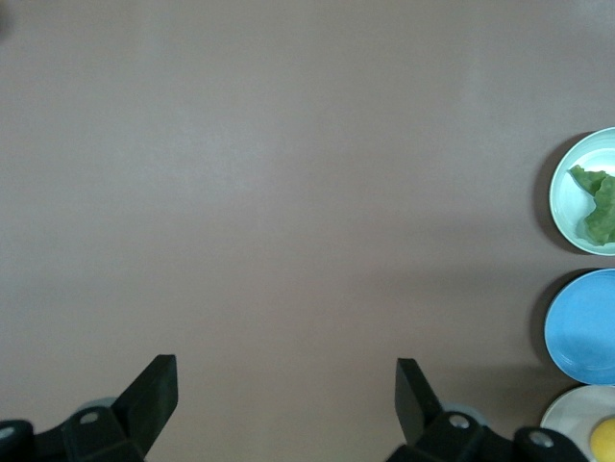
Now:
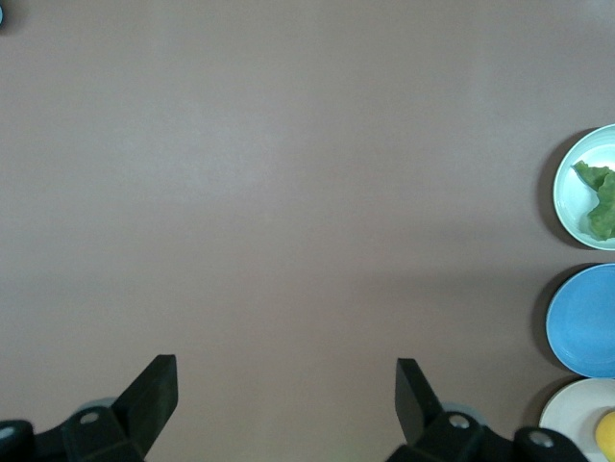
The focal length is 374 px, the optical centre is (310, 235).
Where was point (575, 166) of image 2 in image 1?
[571, 171]
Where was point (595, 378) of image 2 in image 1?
[594, 385]
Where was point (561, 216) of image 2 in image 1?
[558, 221]
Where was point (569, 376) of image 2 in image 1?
[568, 383]
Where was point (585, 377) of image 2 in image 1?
[584, 384]
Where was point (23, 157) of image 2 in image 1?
[11, 168]
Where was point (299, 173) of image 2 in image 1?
[292, 181]
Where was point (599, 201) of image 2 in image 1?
[596, 206]
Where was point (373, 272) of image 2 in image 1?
[368, 280]
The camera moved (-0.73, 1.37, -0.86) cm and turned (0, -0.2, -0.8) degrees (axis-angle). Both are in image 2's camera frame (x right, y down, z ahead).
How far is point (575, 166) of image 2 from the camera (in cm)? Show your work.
Same point in image 1: (571, 171)
Lens distortion: small
With the camera's turn undone = (571, 171) rotated by (0, 0.2, 0.8) degrees = (574, 175)
Disparity in y = 175 − 166 = 9 px, too small to triangulate
Estimated depth ≈ 59.5 cm
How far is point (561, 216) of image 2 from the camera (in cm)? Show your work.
Same point in image 1: (558, 221)
Lens distortion: small
With the camera's turn undone = (558, 221) rotated by (0, 0.2, 0.8) degrees = (560, 224)
Disparity in y = 224 − 216 = 8 px, too small to triangulate
Estimated depth ≈ 59.8 cm
